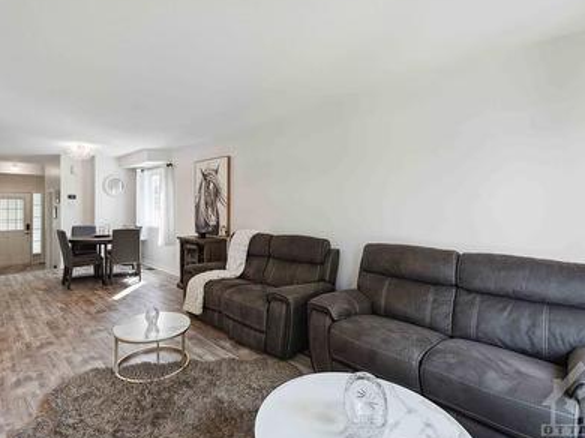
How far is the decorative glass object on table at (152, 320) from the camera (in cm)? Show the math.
Endpoints: (152, 306), (151, 337)
Real span ≈ 24.3 cm
Span in pixels = √((152 - 151)² + (337 - 306)²) = 31 px
Focal length ≈ 320 px
Depth = focal length × real span / span in pixels = 320 × 24.3 / 31 = 250.8 cm
